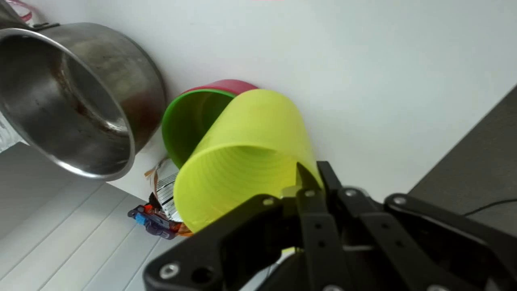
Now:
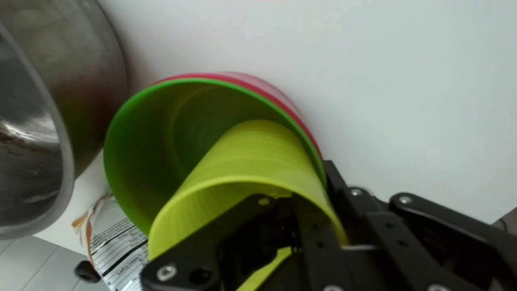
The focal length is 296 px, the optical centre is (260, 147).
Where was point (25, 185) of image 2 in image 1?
[117, 155]
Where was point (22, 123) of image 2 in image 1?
[116, 121]
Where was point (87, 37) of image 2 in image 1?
[139, 77]
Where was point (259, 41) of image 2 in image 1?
[231, 68]
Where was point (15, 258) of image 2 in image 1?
[118, 218]
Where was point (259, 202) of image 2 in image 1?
on the gripper
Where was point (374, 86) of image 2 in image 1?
[302, 90]
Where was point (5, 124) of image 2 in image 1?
[107, 122]
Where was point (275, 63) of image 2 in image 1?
[242, 80]
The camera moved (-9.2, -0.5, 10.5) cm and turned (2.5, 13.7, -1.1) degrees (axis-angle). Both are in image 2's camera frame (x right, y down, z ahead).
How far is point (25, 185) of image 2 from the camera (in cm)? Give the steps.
Same point in image 1: (117, 155)
Lens distortion: small
With the camera's turn undone = (117, 155) rotated by (-2.5, -13.7, 1.1) degrees = (15, 166)
Parallax in y = 166 - 185 = -19 px
Pixels from centre = 166 - 147 = 19 px
Depth = (focal length × move down - pixels from centre × move ahead) / parallax = (296 × (-0.5) - 19 × 10.5) / (-19) = (-148 - 199.5) / (-19) = -347.5 / (-19) = 18.3 cm
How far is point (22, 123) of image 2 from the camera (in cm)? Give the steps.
Same point in image 1: (116, 121)
Lens distortion: small
With the camera's turn undone = (116, 121) rotated by (-2.5, -13.7, 1.1) degrees = (16, 127)
Parallax in x = 16 - 22 = -6 px, too small to triangulate
Depth by eye ≈ 20.9 cm
